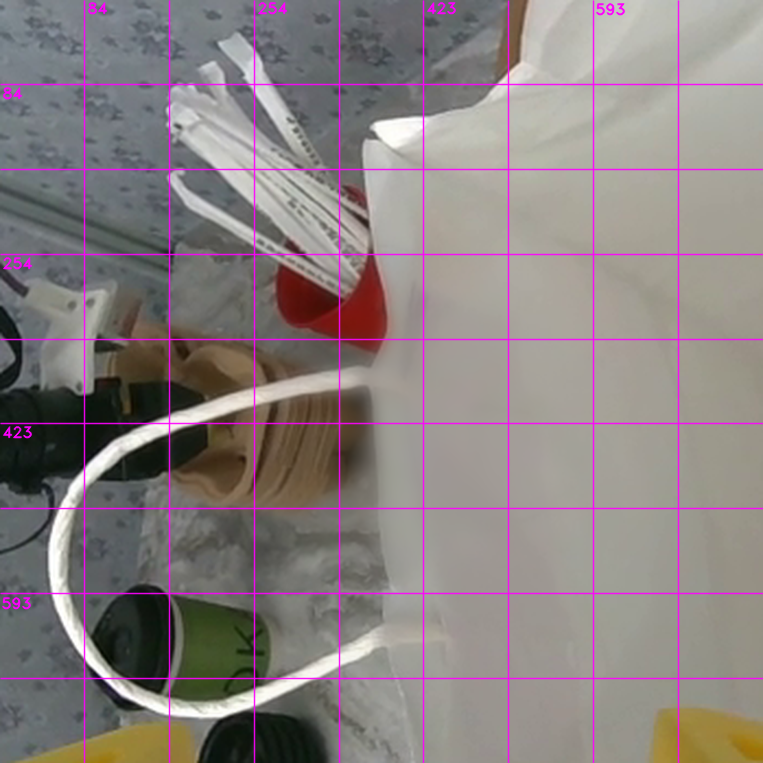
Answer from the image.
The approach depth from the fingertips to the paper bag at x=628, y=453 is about 0.176 metres.
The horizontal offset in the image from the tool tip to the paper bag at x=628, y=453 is 0.069 metres right.
